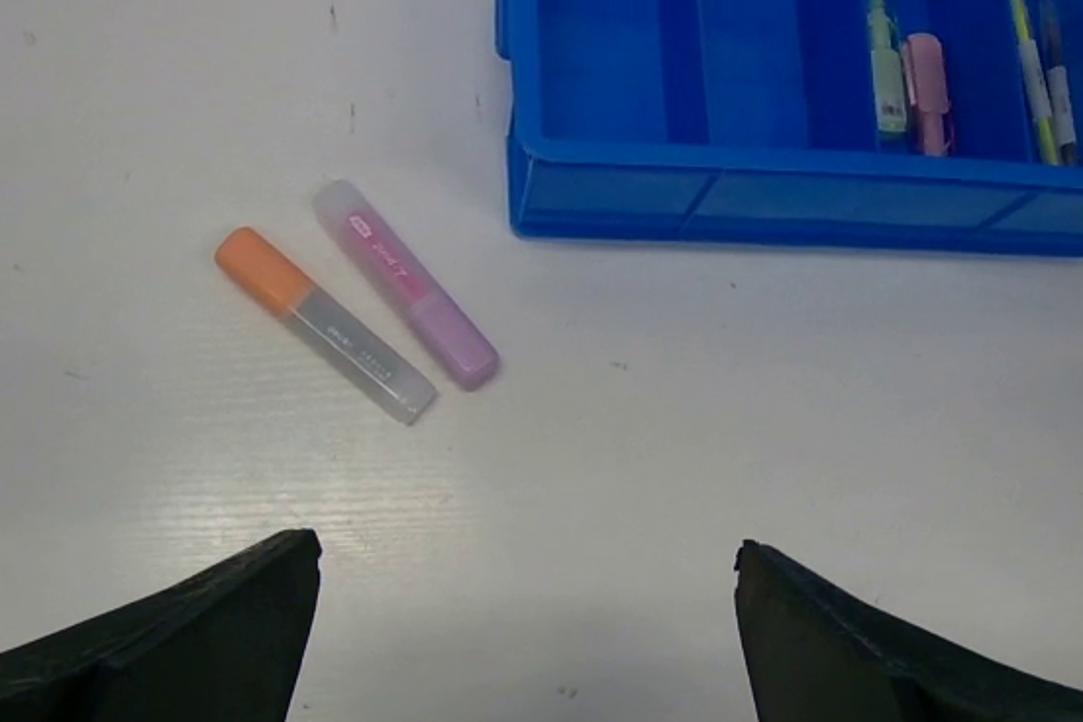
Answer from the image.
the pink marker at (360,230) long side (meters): 0.122
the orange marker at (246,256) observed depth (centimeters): 34.7
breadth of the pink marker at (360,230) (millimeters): 23
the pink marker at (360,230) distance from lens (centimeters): 36.1
